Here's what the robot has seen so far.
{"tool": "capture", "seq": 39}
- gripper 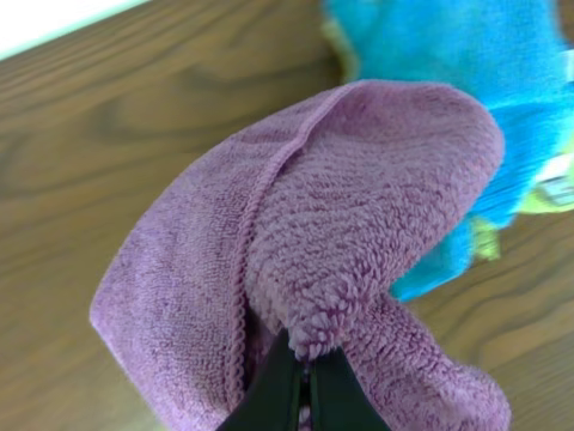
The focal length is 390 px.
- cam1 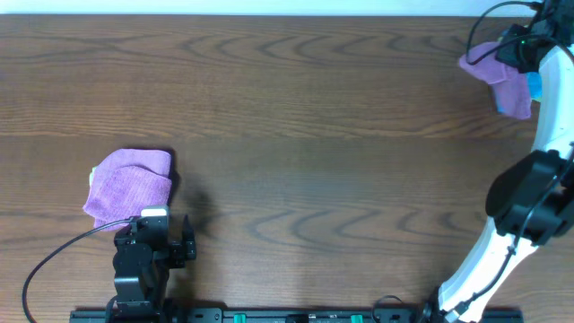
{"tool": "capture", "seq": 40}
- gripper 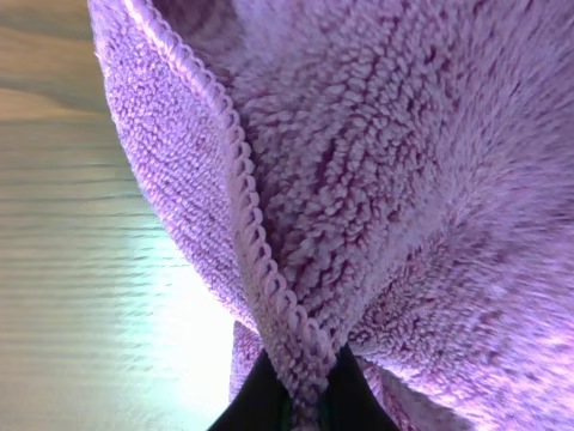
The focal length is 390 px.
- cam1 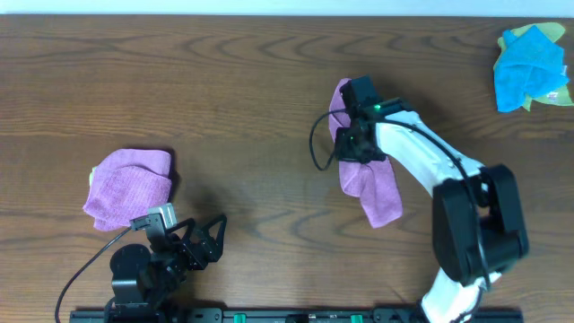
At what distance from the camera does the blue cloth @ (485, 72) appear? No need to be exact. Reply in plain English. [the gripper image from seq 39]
Measured from the camera, the blue cloth @ (485, 72) is 23 cm away.
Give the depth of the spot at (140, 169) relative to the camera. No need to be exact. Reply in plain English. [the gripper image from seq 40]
The scene depth at the spot at (140, 169) is 12 cm.
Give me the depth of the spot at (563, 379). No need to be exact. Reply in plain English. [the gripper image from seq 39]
In camera coordinates, the spot at (563, 379) has a depth of 26 cm.
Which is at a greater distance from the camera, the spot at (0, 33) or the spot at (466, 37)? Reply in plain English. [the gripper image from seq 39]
When the spot at (0, 33) and the spot at (466, 37) are compared by camera distance, the farther is the spot at (0, 33).
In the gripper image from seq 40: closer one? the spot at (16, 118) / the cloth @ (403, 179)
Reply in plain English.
Of the two, the spot at (16, 118) and the cloth @ (403, 179), the one nearest the camera is the cloth @ (403, 179).
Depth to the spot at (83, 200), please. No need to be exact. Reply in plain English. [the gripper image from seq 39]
From the lens, the spot at (83, 200) is about 29 cm away.
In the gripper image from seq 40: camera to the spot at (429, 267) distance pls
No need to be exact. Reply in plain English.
The camera is separated from the spot at (429, 267) by 12 cm.
